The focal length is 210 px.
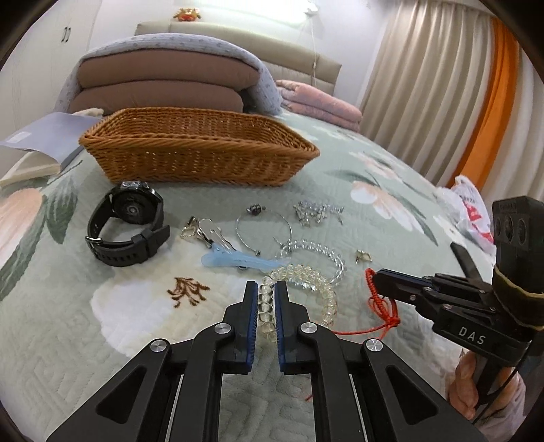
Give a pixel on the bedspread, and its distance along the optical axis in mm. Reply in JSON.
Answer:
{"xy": [391, 211], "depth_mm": 343}

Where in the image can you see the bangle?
(263, 231)

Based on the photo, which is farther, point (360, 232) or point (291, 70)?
point (291, 70)

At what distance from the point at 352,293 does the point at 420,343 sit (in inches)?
3.68

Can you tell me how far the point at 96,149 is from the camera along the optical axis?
0.459 ft

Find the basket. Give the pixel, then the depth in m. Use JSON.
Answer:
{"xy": [190, 150], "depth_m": 0.187}

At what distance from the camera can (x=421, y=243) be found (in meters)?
0.286

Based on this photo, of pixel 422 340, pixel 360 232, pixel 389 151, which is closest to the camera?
pixel 422 340

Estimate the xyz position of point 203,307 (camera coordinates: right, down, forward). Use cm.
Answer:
(-4.3, 5.0, 12.8)

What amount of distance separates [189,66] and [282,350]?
73.7 cm

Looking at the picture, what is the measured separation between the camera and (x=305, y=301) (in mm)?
154

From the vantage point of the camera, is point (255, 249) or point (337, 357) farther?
point (255, 249)

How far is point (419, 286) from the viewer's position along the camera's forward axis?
0.412ft

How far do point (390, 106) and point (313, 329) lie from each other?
2.290 m

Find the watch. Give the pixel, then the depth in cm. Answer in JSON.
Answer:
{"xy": [127, 228], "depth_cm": 15.7}

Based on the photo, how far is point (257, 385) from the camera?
0.098m

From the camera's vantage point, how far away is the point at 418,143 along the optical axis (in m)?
1.385

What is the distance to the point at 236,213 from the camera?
0.700 ft

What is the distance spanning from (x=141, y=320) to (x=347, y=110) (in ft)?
5.345

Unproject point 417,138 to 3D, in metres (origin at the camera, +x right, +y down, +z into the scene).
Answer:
(1.323, -0.831, 1.372)

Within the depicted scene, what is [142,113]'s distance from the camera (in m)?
0.264
